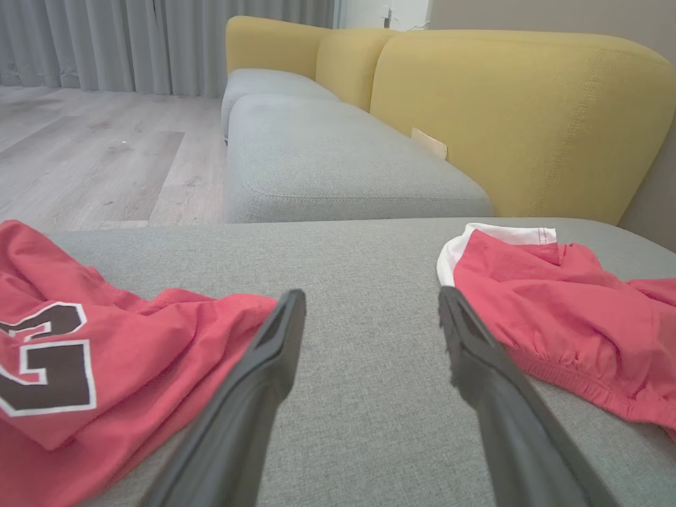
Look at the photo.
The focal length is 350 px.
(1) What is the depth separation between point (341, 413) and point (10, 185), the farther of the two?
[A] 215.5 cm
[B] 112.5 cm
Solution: [B] 112.5 cm
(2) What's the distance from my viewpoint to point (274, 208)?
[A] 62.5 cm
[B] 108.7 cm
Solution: [A] 62.5 cm
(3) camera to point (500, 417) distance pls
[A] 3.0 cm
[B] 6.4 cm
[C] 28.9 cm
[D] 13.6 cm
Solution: [B] 6.4 cm
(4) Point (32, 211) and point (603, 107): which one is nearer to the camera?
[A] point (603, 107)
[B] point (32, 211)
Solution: [A] point (603, 107)
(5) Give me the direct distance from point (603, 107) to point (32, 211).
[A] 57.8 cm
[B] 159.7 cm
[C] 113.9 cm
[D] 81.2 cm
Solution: [B] 159.7 cm
